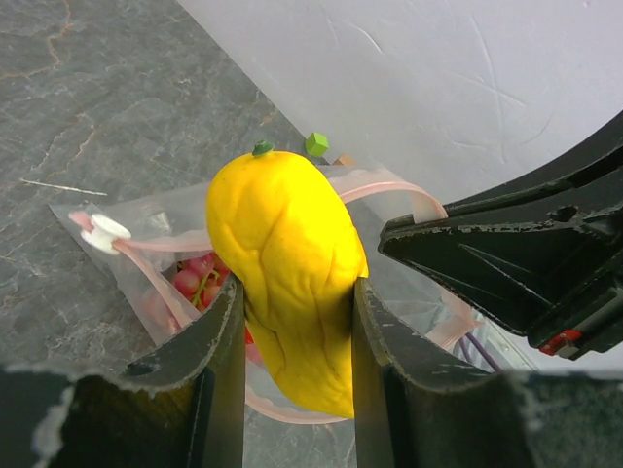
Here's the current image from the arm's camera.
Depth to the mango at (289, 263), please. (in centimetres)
12.6 centimetres.
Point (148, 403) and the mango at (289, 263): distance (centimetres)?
8.1 centimetres.
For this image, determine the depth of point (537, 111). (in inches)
21.2 inches.
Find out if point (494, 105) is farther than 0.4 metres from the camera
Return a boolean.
True
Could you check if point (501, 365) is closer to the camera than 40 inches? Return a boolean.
True
